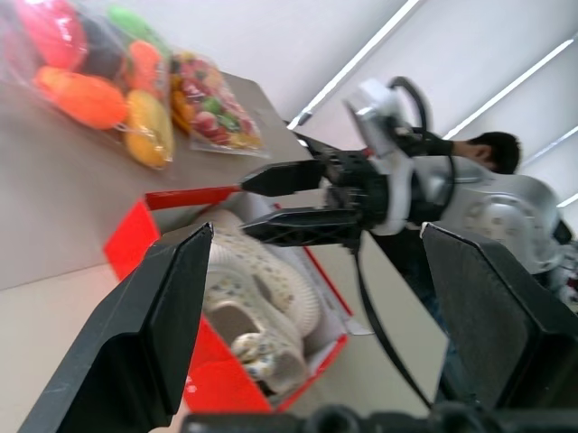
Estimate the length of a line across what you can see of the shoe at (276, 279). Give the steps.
Physical size ≈ 15.3 cm
Endpoints: (212, 211), (317, 322)
Size in pixels = √((317 - 212)² + (322 - 211)²) = 153 px
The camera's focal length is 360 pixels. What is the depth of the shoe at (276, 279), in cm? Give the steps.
Depth = focal length · physical size / size in pixels = 360 · 15.3 / 153 = 36.0 cm
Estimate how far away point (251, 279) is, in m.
0.320
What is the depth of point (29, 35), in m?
0.293
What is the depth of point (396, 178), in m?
0.254
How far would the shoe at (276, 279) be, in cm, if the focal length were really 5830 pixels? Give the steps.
Depth = focal length · physical size / size in pixels = 5830 · 15.3 / 153 = 583.0 cm
